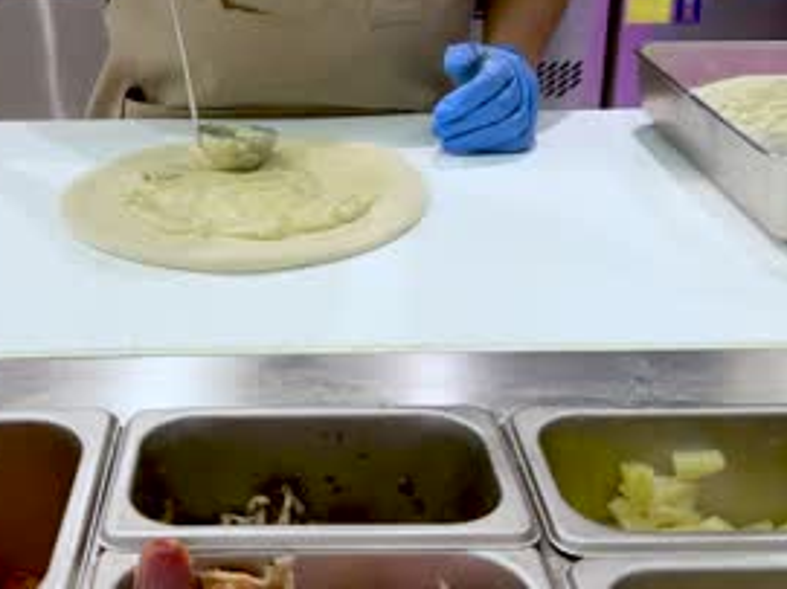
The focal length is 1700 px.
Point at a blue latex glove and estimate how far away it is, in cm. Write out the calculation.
Position in the image: (486, 103)
Opposite edges: (486, 152), (489, 44)
Span in pixels = sqrt((489 - 486)^2 + (152 - 44)^2) = 108 px
True span: about 7.7 cm
Distance from the camera = focal length * true span / span in pixels = 1700 * 7.7 / 108 = 121.2 cm
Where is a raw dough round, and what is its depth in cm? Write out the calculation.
Position in the image: (248, 207)
Opposite edges: (65, 213), (422, 198)
Span in pixels = sqrt((422 - 65)^2 + (213 - 198)^2) = 357 px
True span: about 23.5 cm
Distance from the camera = focal length * true span / span in pixels = 1700 * 23.5 / 357 = 111.9 cm
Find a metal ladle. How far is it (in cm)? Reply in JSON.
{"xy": [216, 137], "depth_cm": 120.4}
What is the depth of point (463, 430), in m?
0.888
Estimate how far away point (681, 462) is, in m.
0.896
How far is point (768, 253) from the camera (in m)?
1.057
